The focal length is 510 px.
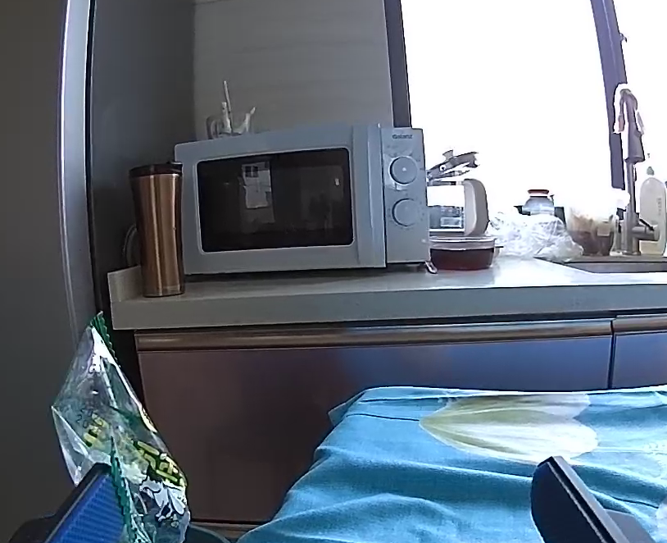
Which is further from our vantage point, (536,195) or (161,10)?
(536,195)

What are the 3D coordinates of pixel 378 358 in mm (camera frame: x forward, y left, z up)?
(699, -64, -121)

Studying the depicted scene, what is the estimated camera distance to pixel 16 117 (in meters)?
0.59

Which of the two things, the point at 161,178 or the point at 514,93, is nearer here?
the point at 161,178

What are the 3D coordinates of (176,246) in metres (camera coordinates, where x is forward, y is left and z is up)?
(0.762, 0.244, 0.042)

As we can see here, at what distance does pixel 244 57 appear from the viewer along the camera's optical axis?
122.3cm

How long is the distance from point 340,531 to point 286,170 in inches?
27.31

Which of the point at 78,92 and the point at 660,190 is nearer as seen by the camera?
the point at 78,92

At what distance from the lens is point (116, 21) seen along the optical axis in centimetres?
74.4

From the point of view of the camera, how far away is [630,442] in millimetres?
355

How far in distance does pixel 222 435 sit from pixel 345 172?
47.3cm

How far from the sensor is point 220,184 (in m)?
0.90

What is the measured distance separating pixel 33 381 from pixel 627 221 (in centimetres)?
133.2

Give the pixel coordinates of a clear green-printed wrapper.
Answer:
(121, 449)

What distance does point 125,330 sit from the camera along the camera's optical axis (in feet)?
2.32

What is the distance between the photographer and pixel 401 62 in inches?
50.95

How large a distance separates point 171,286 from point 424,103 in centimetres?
91.9

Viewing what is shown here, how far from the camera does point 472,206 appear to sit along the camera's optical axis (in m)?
1.09
